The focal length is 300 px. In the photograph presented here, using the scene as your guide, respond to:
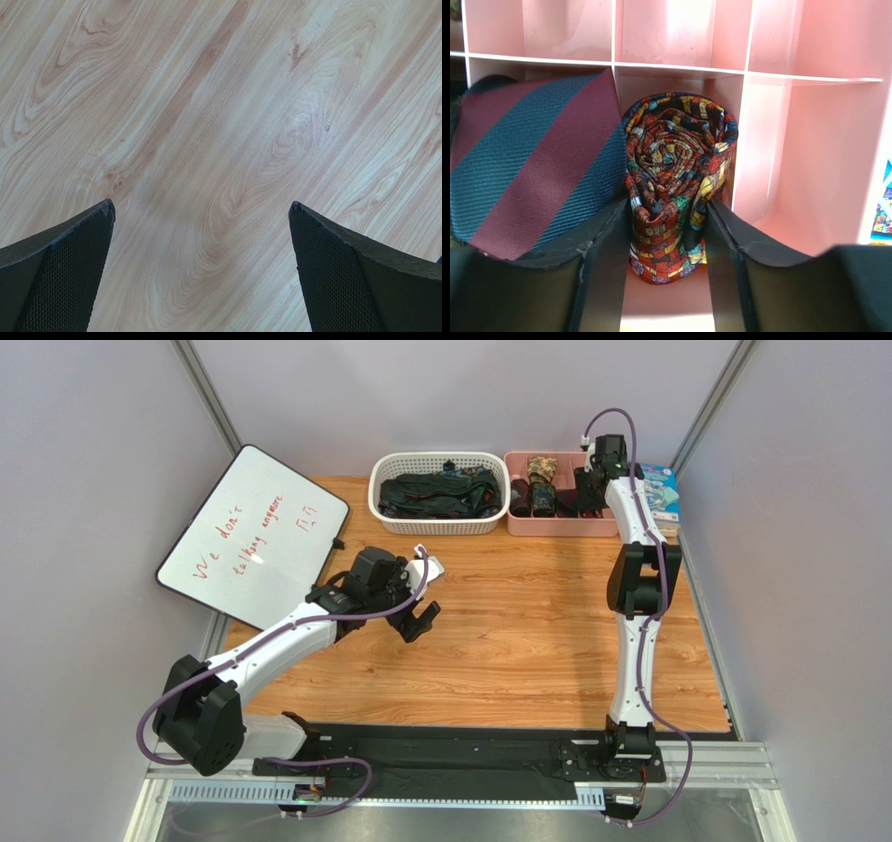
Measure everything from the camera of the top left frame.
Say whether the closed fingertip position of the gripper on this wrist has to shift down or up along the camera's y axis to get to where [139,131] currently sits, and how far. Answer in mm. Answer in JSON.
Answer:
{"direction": "up", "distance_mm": 51}

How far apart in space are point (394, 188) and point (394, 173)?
0.013 metres

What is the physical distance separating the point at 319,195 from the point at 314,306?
16.4cm

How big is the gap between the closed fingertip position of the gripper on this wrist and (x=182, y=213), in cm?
12.2

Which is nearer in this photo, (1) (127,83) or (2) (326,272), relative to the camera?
(2) (326,272)

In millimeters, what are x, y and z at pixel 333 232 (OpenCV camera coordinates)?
(38, 22, 103)

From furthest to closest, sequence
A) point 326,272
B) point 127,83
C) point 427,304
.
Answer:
point 127,83 → point 326,272 → point 427,304

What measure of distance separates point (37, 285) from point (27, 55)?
0.850 ft

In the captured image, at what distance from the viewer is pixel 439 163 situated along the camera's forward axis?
0.269m

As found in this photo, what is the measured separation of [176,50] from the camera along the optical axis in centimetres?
26.2

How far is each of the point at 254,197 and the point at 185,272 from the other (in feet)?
0.300

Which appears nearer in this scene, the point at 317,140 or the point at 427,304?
the point at 427,304

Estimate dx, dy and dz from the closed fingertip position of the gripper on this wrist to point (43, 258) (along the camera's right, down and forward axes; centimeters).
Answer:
(-3.9, 0.5, -7.0)

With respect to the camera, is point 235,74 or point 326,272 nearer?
point 326,272

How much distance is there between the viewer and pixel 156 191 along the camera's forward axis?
0.868 feet

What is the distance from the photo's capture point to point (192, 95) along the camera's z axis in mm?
263

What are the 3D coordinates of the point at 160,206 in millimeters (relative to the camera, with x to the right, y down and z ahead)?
(-55, 37, 265)

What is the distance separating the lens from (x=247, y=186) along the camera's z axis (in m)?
0.266

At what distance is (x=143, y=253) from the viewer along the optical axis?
0.872ft

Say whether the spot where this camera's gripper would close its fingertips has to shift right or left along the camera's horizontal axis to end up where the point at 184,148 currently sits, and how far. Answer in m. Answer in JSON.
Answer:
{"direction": "left", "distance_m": 0.023}

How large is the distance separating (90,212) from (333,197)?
8.42 inches

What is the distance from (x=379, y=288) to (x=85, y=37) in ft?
0.936

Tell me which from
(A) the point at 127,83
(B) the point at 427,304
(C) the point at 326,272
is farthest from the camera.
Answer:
(A) the point at 127,83

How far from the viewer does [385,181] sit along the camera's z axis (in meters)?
0.269

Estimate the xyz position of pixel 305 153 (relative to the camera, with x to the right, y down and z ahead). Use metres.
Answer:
(0.073, -0.011, 0.267)

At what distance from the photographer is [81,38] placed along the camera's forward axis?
0.260 m

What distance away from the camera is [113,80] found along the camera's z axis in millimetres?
261
